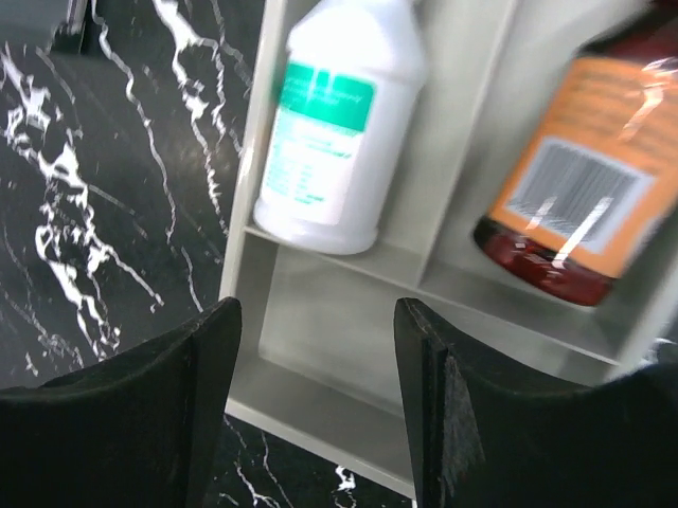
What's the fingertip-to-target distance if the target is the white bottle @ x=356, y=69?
7.8 centimetres.
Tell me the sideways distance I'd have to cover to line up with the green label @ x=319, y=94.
Right by 0.3 centimetres.
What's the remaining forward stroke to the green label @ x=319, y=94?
3.0 centimetres.
